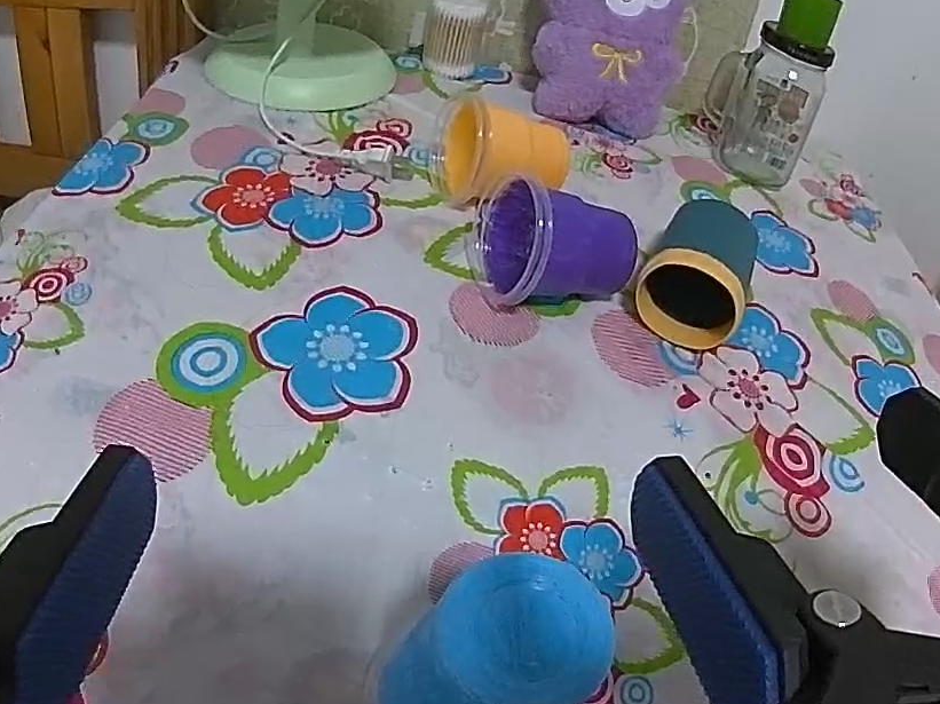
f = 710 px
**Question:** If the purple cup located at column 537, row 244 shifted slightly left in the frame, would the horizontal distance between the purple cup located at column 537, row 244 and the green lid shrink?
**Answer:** no

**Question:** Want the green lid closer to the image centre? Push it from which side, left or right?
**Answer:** right

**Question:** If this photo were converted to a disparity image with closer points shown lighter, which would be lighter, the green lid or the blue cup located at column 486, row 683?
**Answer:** the blue cup

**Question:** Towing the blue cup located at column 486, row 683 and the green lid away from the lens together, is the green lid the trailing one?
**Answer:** no

